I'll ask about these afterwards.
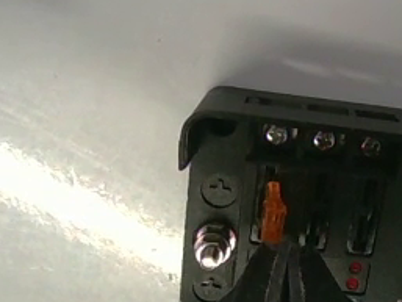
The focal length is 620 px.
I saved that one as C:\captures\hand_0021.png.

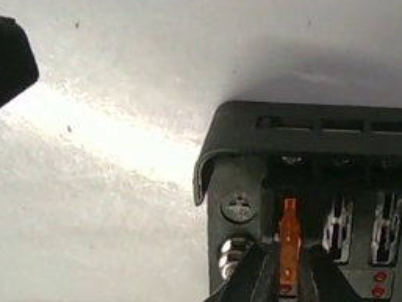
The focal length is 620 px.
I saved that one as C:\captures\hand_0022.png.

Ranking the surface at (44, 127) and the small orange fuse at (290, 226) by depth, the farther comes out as the surface at (44, 127).
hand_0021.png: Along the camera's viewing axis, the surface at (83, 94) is 183 mm out.
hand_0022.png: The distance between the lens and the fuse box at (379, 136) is 145 mm.
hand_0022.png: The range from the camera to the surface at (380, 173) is 145 mm.
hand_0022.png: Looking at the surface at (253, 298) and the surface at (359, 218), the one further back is the surface at (359, 218).
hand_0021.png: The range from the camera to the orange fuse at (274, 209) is 155 mm.
